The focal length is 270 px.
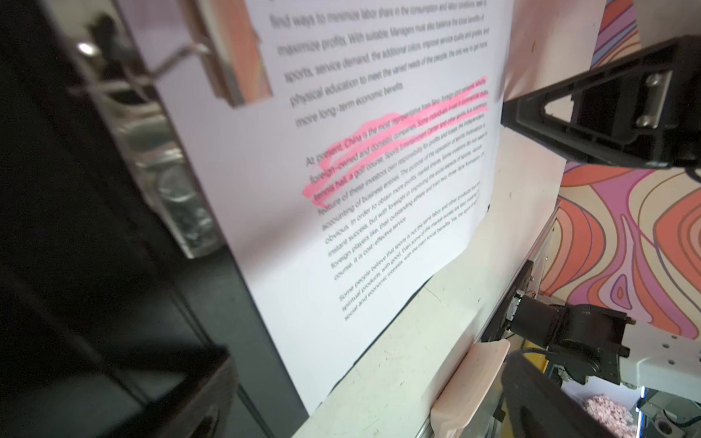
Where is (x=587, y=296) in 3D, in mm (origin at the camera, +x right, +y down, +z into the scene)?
(591, 181, 642)

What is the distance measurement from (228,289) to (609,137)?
9.02 inches

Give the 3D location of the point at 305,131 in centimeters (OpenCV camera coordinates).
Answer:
(-1.5, -2.8, 9.2)

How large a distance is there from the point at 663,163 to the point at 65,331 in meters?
0.281

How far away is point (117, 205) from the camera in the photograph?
0.066 metres

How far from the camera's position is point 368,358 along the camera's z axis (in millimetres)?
167

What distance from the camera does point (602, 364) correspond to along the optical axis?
32.5 cm

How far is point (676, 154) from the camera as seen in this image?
0.510 feet

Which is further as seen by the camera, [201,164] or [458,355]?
[458,355]

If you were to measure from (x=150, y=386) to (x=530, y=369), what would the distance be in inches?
4.48

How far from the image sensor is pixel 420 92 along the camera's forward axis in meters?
0.128

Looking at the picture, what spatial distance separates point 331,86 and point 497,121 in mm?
163

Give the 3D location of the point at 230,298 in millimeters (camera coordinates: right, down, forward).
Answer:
(-40, 25, 92)

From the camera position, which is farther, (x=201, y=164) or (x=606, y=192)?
(x=606, y=192)

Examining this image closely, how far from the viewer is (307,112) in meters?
0.090

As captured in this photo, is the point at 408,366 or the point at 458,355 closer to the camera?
the point at 408,366

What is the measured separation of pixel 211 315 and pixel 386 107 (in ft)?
0.324

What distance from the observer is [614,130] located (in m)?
0.166

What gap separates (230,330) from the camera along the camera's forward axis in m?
0.095

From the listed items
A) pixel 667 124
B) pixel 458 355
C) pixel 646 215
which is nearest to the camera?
pixel 667 124

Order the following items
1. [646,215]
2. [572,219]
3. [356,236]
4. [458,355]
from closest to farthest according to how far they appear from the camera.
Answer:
[356,236] → [458,355] → [646,215] → [572,219]

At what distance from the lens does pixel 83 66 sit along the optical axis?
0.056m
